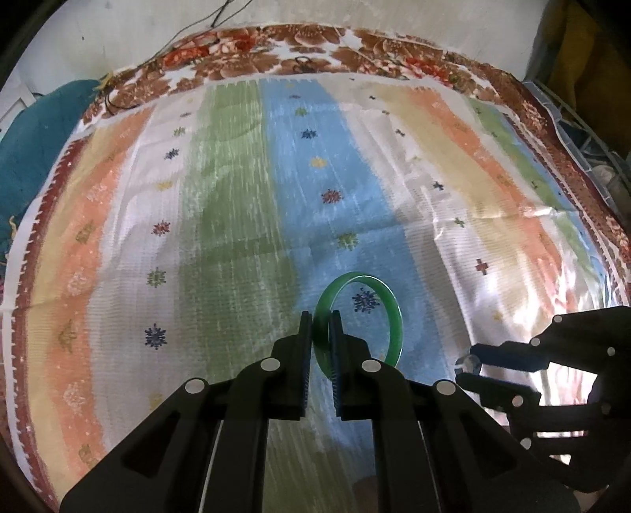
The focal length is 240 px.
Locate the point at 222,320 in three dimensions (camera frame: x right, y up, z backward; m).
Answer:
(-0.081, -0.050, -0.186)

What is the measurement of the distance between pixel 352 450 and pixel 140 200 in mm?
337

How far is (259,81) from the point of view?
374mm

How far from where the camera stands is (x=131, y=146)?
27.1 centimetres

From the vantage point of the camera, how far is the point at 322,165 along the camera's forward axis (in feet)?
0.893

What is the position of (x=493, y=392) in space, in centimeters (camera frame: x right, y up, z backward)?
(10.0, -7.6, -9.8)

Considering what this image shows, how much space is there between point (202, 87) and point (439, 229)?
0.510m

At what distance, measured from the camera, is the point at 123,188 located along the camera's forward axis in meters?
0.233

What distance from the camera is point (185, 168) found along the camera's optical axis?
0.831 ft

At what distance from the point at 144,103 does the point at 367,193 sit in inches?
20.71

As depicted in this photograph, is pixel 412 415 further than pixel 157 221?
No

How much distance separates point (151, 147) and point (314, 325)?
35.5 centimetres

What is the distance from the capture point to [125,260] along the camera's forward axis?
0.194 meters

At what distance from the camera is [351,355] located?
86 mm

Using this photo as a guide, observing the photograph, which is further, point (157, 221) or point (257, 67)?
point (257, 67)

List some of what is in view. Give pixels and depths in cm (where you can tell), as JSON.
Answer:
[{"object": "small clear ring", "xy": [465, 362]}, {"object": "green bangle", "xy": [395, 328]}, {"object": "striped cloth", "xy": [221, 221], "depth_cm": 22.7}]

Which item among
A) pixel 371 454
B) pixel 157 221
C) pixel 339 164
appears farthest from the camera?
pixel 339 164

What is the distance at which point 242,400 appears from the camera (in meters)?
0.059
